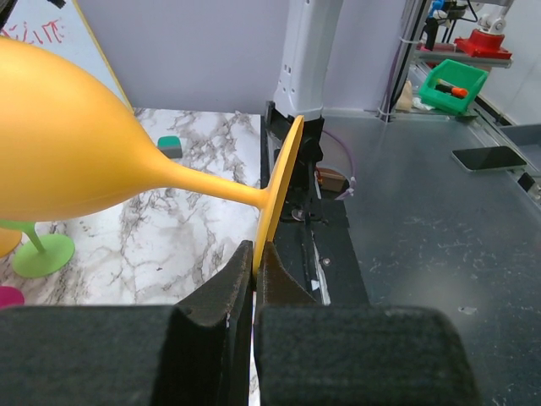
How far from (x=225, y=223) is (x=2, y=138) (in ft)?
1.36

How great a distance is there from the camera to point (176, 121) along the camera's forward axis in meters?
0.74

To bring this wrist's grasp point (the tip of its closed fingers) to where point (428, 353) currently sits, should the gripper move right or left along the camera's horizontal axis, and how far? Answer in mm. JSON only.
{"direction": "right", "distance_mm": 21}

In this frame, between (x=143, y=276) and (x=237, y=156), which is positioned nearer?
(x=143, y=276)

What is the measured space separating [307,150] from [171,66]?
45.1cm

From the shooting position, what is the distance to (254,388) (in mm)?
65

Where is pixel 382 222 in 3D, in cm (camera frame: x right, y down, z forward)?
(18.4, 2.5, 55.8)

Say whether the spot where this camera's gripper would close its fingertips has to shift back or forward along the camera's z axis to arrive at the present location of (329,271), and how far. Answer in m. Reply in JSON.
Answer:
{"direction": "forward", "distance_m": 0.324}

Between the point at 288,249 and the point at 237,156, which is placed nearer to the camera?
the point at 288,249

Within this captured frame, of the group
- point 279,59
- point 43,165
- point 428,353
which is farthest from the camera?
point 279,59

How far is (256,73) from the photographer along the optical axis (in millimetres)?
776

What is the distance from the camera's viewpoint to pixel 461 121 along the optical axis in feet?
2.80

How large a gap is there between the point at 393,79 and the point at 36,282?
78.1 cm

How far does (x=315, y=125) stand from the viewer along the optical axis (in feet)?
1.59

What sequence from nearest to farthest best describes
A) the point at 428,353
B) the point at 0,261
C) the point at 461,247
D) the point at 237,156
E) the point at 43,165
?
the point at 428,353 < the point at 43,165 < the point at 0,261 < the point at 461,247 < the point at 237,156

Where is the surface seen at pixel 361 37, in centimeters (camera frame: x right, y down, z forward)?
(19.4, -37.3, 72.3)

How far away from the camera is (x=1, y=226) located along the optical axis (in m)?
0.38

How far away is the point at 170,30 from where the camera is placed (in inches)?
27.69

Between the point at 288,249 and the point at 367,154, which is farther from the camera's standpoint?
the point at 367,154

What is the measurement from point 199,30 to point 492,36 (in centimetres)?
108.1

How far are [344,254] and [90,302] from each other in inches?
13.83

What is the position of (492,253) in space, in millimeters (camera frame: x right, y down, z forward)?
(351, 74, 526)

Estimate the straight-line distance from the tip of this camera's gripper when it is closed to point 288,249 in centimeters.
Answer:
35.5

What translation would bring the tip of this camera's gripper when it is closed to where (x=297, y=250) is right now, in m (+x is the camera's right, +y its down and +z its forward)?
(0.042, 0.047, 0.350)

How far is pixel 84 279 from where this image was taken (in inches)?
17.06

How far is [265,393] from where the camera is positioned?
2.8cm

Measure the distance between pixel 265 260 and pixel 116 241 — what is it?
0.43 meters
